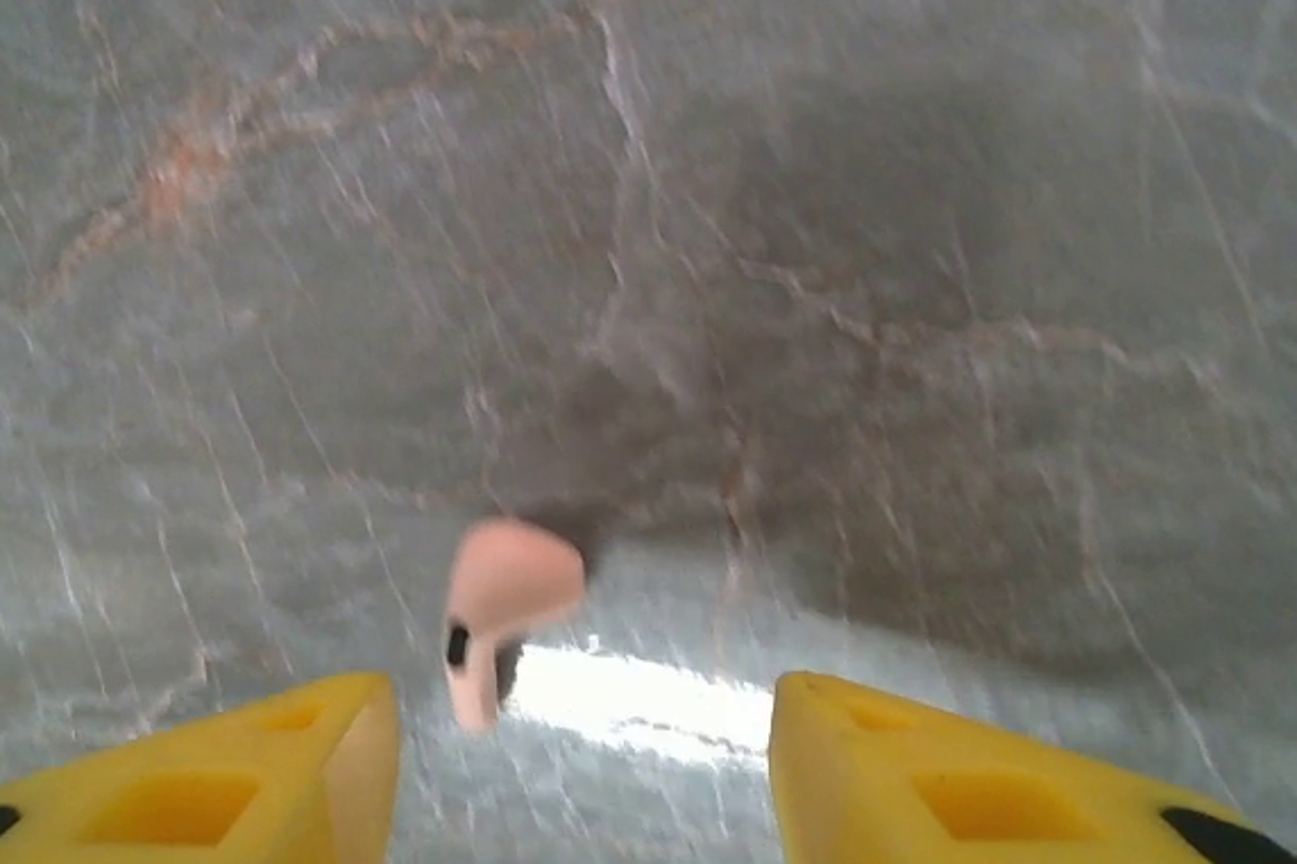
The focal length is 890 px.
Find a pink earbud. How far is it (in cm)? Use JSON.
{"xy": [506, 602], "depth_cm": 10.6}
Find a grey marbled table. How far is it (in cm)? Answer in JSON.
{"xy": [912, 182], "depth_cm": 9.5}
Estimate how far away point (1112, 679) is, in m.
0.099
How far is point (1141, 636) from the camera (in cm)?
9.7
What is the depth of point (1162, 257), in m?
0.089
